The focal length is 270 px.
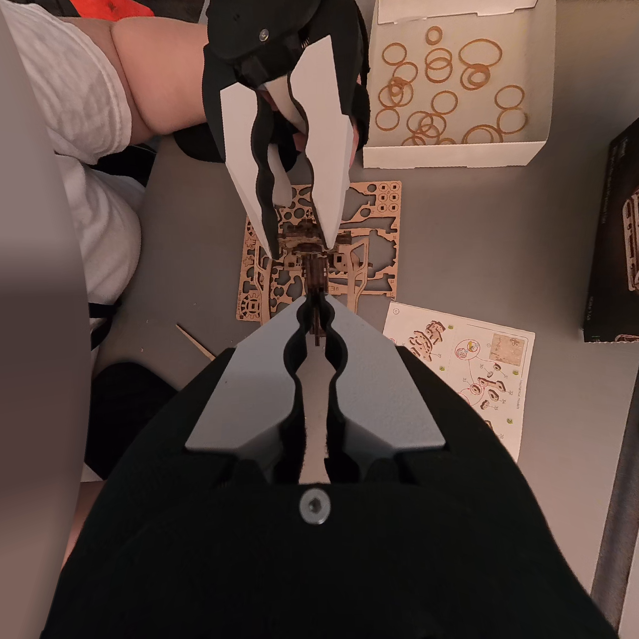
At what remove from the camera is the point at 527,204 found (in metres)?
0.273

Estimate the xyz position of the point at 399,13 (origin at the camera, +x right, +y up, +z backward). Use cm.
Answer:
(9.2, 35.1, -30.8)

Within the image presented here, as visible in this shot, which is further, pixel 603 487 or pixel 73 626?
pixel 603 487

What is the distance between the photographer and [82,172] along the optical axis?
0.268 m

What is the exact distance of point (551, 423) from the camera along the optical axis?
251 millimetres

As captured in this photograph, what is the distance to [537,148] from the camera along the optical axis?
25.2 centimetres

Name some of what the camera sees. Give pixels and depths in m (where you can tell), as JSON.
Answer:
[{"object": "cut-out wooden sheet", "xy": [373, 242]}, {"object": "instruction sheet", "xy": [467, 373], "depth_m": 0.266}, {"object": "assembly", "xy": [301, 238], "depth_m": 0.157}]

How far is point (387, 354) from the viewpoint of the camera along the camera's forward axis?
3.65 inches

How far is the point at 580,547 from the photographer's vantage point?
0.780 ft

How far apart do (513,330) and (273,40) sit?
294 millimetres

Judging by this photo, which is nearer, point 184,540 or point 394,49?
point 184,540

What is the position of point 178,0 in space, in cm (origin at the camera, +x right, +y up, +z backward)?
(-68.3, 154.3, -129.7)

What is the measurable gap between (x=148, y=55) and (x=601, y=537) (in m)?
0.631

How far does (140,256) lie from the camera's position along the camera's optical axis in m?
0.351

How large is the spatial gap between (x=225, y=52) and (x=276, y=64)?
0.029 m

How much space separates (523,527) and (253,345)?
0.272 ft

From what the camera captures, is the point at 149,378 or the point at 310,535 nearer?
the point at 310,535

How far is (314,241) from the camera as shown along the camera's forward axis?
0.521ft
